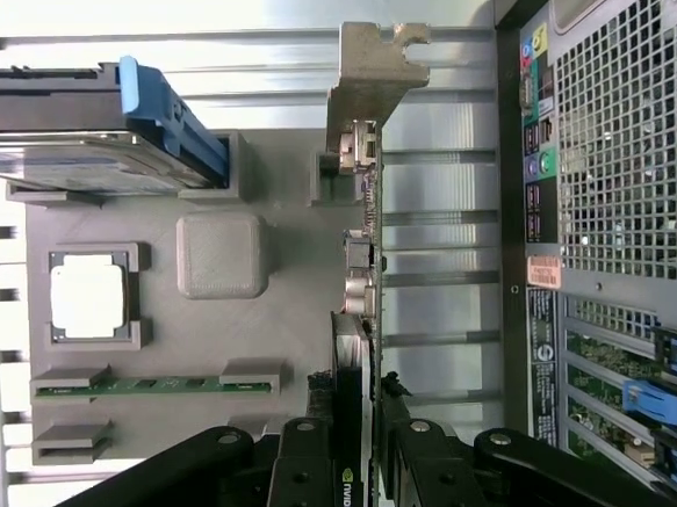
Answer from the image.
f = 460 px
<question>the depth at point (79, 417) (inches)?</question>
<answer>approximately 11.2 inches</answer>
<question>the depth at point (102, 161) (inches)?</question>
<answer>approximately 6.8 inches</answer>
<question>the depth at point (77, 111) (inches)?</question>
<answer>approximately 5.4 inches</answer>
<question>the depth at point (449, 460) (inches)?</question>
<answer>approximately 3.5 inches</answer>
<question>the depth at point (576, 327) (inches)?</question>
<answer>approximately 10.3 inches</answer>
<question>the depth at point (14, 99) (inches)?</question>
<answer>approximately 5.3 inches</answer>
